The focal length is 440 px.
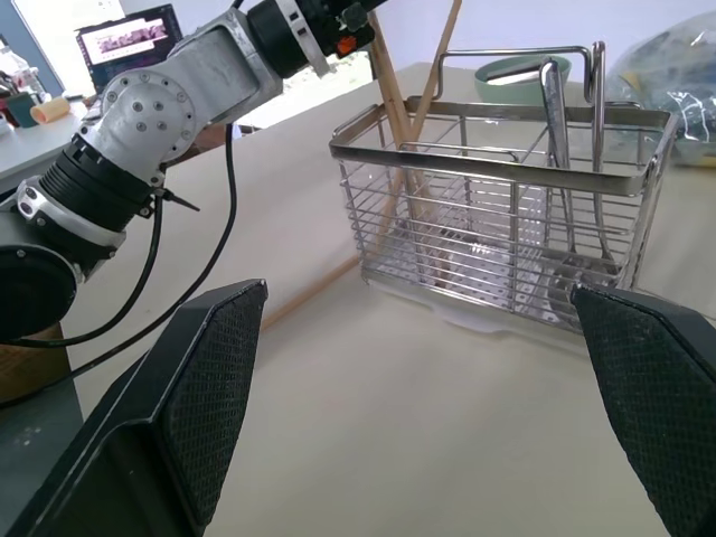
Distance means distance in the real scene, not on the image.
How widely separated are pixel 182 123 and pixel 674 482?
11.32 inches

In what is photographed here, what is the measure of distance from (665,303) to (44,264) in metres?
0.292

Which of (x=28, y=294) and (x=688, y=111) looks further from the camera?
(x=688, y=111)

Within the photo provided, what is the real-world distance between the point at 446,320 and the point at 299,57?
216 mm

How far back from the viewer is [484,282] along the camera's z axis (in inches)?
12.45

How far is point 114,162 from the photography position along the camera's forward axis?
26.5 cm

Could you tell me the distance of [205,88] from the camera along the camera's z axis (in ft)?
0.914

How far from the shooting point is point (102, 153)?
262 mm

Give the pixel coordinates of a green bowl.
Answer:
(520, 75)

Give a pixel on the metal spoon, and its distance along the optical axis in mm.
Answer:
(557, 118), 256 mm

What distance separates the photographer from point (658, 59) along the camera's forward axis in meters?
0.494

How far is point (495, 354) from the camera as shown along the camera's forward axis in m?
0.312

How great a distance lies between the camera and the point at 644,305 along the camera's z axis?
7.8 centimetres

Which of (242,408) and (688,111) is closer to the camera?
(242,408)

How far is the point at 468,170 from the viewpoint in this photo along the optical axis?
10.25 inches

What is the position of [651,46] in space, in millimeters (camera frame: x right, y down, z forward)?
(348, -258, 505)

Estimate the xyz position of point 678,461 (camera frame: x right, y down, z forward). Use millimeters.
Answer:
(50, 30, 67)

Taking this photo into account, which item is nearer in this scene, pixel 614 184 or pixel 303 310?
pixel 614 184

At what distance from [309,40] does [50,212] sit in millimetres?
187
